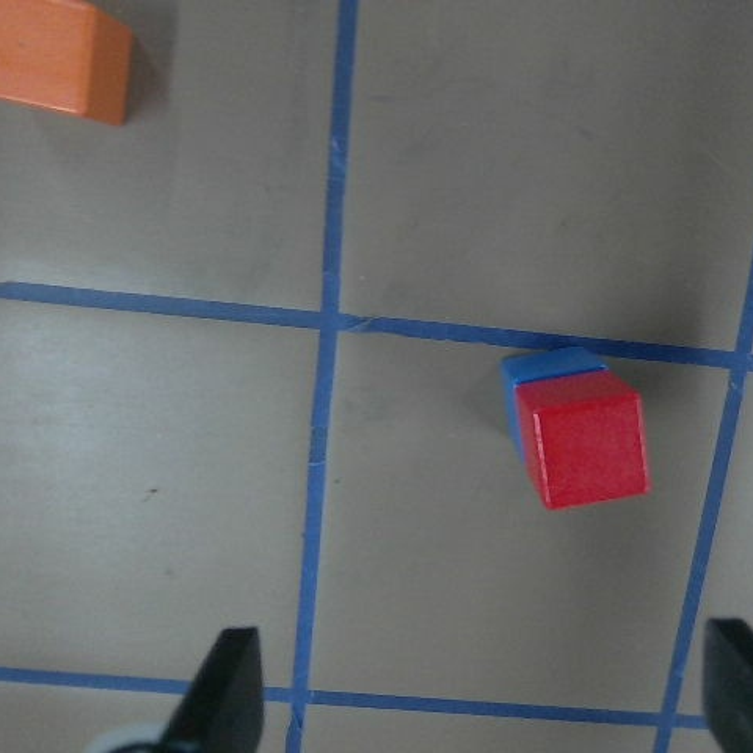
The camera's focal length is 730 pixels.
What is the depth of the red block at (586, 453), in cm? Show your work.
Actual span ≈ 6.1 cm
Edge pixels: (574, 376), (594, 501)
Span in pixels = √((594 − 574)² + (501 − 376)²) = 127 px
Depth = focal length × actual span / span in pixels = 730 × 6.1 / 127 = 35.1 cm
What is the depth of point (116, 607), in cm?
43.9
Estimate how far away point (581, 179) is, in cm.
39.3
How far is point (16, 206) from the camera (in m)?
0.385
